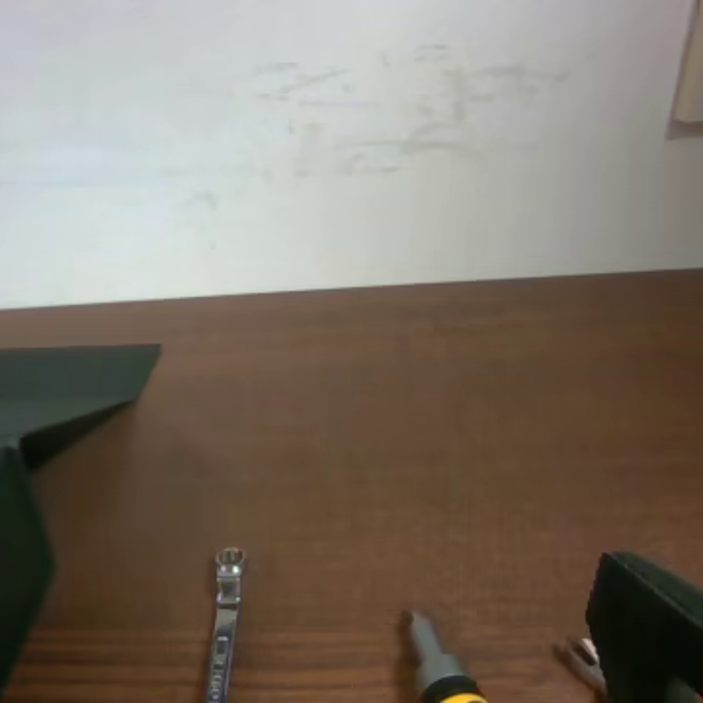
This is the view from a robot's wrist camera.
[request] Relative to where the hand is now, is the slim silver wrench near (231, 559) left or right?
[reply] The side of the gripper that the slim silver wrench near (231, 559) is on is the left.
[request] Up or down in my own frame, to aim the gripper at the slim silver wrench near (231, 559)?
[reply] For pointing at the slim silver wrench near (231, 559), the required vertical shift in the end effector's frame is down.
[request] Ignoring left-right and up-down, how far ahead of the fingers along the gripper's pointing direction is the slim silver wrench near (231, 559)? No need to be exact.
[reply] The along-axis distance from the fingertips to the slim silver wrench near (231, 559) works out to 18 centimetres.
